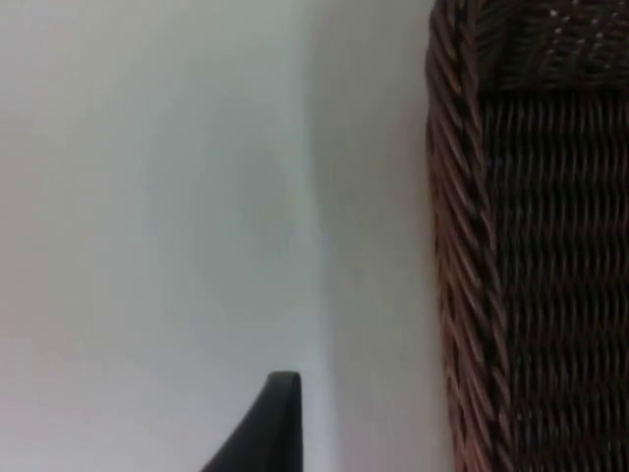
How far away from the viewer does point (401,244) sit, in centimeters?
Approx. 26.5cm
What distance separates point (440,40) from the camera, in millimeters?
Approx. 209mm
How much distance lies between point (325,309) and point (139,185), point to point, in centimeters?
Approx. 9.0cm
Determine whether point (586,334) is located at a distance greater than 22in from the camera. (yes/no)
No
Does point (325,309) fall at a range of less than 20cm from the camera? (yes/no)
No
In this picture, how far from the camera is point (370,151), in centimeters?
Approx. 26.6cm
